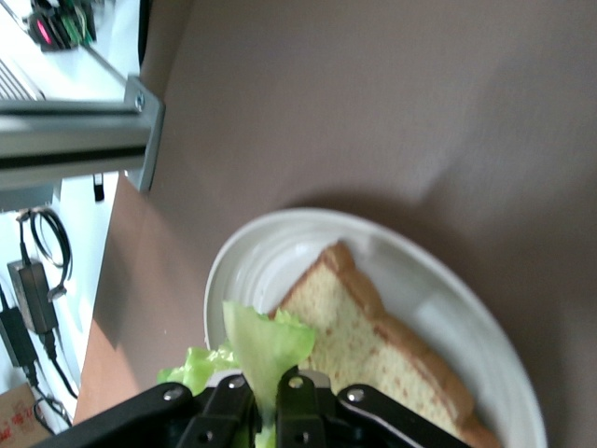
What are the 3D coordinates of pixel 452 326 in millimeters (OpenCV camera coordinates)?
(68, 45, 160)

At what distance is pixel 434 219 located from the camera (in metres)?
0.169

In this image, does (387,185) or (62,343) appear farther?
(62,343)

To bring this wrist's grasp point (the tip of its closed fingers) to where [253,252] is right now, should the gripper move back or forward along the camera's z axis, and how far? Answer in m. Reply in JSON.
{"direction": "forward", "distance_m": 0.053}

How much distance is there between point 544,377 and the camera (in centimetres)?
15.7

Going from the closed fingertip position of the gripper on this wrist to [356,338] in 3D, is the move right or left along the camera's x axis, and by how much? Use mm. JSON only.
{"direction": "right", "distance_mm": 39}

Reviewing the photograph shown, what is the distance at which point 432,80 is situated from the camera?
6.11 inches

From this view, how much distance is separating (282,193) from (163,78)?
0.428 ft

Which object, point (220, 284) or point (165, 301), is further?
point (165, 301)

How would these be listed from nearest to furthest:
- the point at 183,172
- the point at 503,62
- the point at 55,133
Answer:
the point at 503,62
the point at 55,133
the point at 183,172

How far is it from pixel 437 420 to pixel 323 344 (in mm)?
65

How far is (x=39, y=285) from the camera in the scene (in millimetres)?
536

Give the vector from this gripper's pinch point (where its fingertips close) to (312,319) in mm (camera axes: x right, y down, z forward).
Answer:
(17, -8, 34)

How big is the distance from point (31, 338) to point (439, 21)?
0.822 meters

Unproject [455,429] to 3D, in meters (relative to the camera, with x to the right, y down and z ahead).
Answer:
(0.070, 0.092, 0.161)

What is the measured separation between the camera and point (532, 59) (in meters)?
0.133

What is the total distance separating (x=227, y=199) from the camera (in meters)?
0.250

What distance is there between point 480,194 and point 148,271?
0.294 metres

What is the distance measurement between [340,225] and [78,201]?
0.351m

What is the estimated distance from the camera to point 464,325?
15.6 cm

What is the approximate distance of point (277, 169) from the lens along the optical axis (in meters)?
0.217

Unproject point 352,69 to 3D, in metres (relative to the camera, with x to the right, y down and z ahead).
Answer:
(0.025, -0.076, 0.175)

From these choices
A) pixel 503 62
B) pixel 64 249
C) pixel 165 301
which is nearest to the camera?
pixel 503 62

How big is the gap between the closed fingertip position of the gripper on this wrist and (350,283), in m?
0.050

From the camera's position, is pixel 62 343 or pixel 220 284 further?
pixel 62 343

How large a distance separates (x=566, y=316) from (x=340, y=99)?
0.459 feet

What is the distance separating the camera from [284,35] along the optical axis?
0.193 metres
